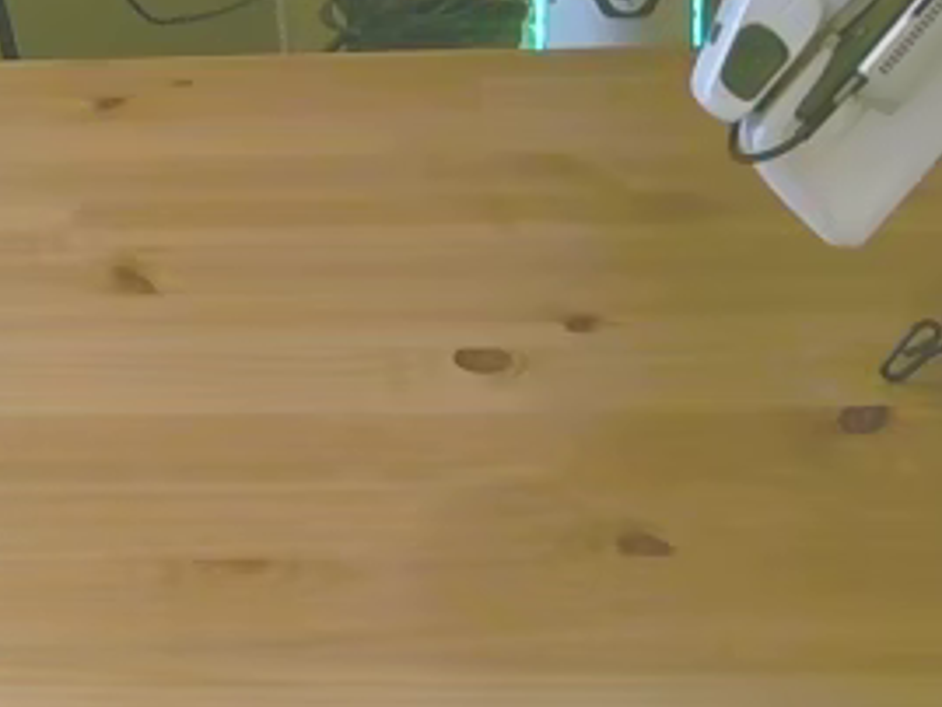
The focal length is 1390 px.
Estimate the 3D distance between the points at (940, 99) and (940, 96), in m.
0.002
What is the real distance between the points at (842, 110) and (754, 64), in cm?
4.8
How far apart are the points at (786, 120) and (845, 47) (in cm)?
4.0
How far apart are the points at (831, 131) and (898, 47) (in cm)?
4.5
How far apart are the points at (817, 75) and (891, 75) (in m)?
0.034
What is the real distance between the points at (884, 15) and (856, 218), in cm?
9.0
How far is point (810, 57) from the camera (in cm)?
58.9
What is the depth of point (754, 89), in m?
0.588
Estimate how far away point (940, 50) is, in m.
0.592
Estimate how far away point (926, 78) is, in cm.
59.4
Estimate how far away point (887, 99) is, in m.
0.597
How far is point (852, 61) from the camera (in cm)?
59.6
